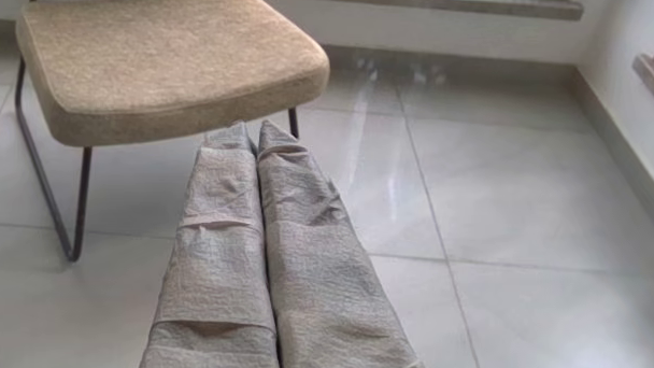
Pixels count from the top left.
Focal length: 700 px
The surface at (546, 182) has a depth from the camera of 1.98 metres.
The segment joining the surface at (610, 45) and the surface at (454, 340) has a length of 1.12 metres.
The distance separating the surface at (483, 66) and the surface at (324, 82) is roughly 0.98 metres.
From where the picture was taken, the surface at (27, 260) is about 1.47 metres away.
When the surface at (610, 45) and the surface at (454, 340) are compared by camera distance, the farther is the surface at (610, 45).
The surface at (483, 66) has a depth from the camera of 2.34 metres.
